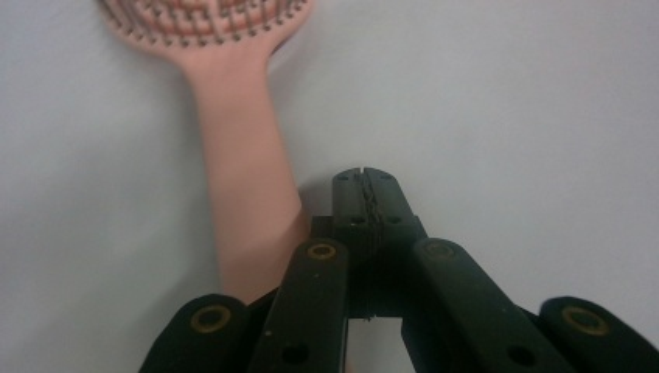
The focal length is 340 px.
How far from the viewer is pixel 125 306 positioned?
0.334 feet

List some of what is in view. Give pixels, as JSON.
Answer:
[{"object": "pink hairbrush", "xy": [240, 167]}]

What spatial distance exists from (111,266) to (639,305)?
18.4 cm

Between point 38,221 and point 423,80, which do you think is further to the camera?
point 423,80

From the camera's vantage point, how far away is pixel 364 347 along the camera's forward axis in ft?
0.340

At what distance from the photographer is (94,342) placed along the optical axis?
99 mm

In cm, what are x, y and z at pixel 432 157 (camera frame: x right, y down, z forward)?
(3.7, -1.1, 12.3)

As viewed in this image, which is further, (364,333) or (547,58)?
(547,58)

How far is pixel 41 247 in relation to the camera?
0.333 ft

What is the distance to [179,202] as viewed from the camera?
0.357 ft

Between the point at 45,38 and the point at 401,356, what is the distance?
6.16 inches

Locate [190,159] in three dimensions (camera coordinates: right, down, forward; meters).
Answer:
(-0.046, -0.009, 0.111)

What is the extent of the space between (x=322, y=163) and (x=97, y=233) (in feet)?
0.244

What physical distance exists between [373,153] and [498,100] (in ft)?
0.180

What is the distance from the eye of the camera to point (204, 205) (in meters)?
0.110

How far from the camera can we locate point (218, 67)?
9.0 centimetres

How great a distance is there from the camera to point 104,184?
0.107m

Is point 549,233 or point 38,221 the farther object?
point 549,233
